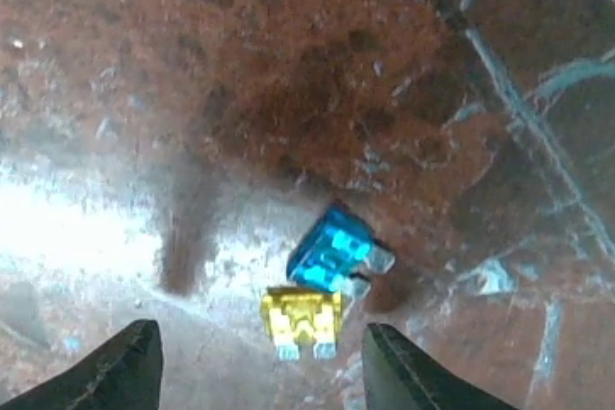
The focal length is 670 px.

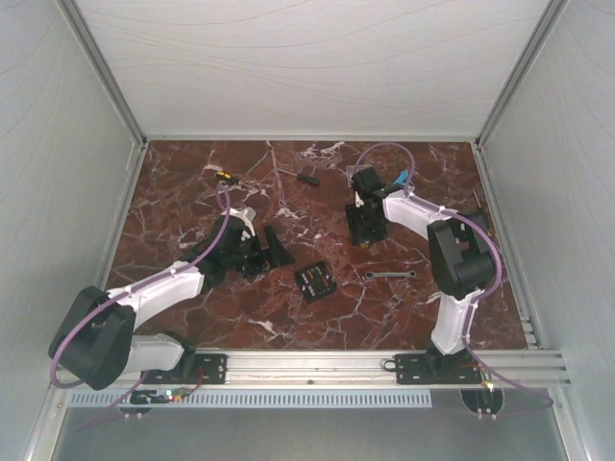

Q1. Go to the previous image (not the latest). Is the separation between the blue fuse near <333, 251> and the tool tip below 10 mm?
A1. No.

